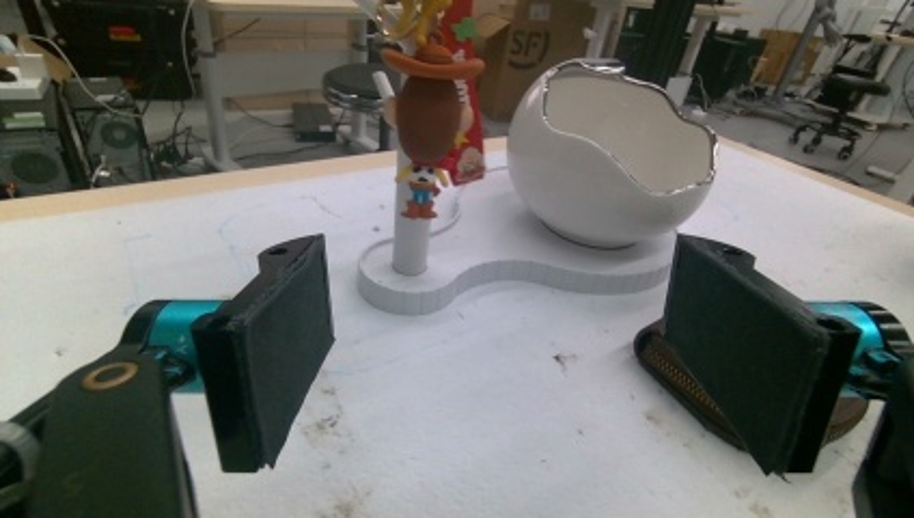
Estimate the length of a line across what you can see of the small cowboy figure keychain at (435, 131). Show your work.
Physical span ≈ 7.1 cm
Opposite edges: (432, 35), (437, 190)
Span in pixels = √((437 − 432)² + (190 − 35)²) = 155 px
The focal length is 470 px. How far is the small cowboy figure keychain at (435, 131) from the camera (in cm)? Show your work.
Distance from the camera = focal length × physical span / span in pixels = 470 × 7.1 / 155 = 21.5 cm
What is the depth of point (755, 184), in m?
0.50
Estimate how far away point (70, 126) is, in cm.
122.2
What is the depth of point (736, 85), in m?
3.59
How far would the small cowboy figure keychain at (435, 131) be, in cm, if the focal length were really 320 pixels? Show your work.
Distance from the camera = focal length × physical span / span in pixels = 320 × 7.1 / 155 = 14.7 cm
